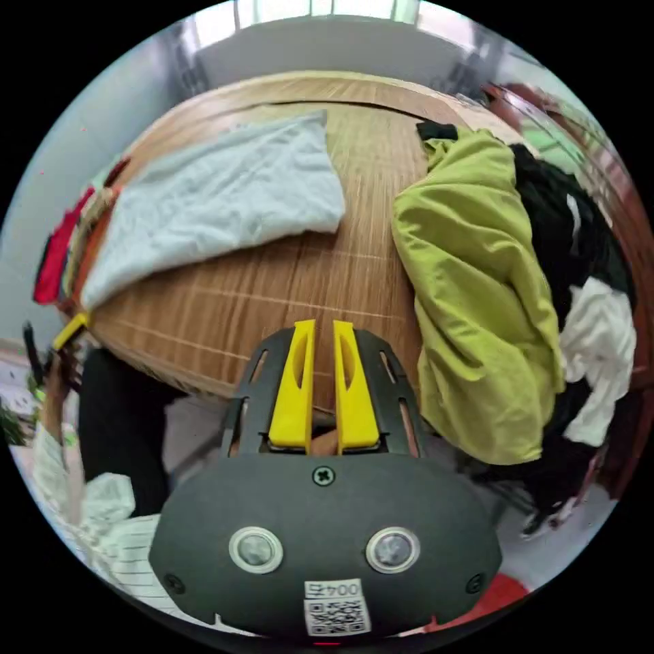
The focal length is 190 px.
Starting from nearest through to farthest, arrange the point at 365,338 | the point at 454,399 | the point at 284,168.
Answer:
the point at 365,338 < the point at 454,399 < the point at 284,168

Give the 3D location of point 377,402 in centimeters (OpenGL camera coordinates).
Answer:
(1.9, -2.8, -7.1)

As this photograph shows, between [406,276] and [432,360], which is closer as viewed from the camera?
[432,360]

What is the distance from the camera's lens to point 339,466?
47 mm

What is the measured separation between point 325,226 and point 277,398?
0.667 feet

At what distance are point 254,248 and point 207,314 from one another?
0.322ft

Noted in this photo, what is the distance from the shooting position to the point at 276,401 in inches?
2.82

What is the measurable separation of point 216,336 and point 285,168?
0.273 m

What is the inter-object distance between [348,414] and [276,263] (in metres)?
0.189

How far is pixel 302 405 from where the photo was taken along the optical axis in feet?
0.230

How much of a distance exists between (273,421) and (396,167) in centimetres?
37.8

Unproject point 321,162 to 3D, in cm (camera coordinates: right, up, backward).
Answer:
(-1.1, 26.4, -22.5)

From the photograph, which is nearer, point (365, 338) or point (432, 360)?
point (365, 338)

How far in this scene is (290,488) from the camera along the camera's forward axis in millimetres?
41

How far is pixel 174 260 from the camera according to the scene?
209mm

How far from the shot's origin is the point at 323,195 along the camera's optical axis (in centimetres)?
21.4

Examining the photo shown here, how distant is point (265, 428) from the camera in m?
0.061

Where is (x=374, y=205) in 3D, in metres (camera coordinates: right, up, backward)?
(0.062, 0.172, -0.220)

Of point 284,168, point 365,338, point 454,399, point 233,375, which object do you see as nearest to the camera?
point 365,338

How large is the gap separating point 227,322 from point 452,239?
9.74 inches

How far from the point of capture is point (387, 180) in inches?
9.00

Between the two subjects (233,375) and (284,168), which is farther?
(284,168)

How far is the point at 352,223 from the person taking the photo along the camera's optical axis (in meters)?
0.215
